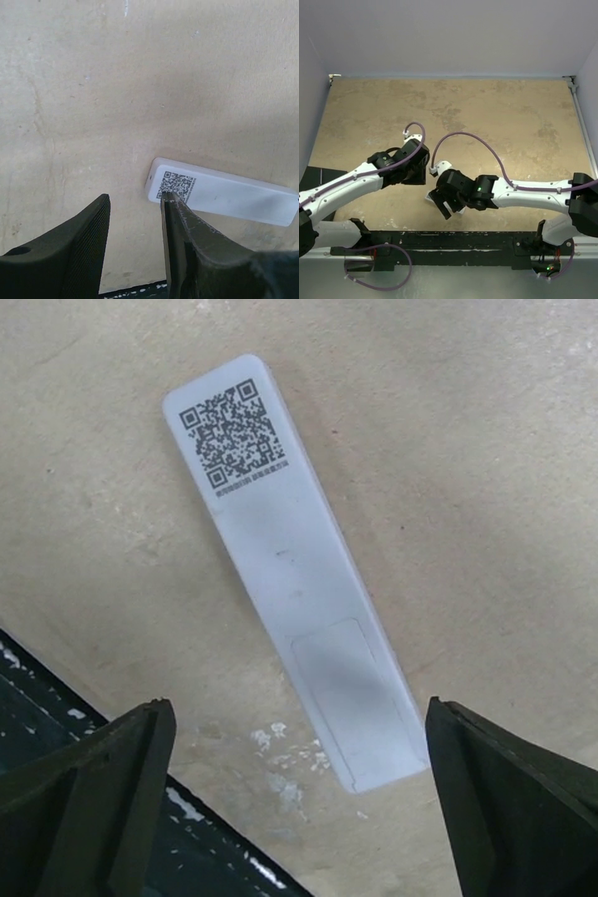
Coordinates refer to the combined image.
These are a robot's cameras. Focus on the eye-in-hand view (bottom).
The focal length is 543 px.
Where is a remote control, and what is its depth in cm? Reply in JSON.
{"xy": [290, 598], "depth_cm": 17.7}
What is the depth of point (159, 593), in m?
0.202
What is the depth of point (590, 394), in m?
0.175
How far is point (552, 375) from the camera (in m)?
0.175
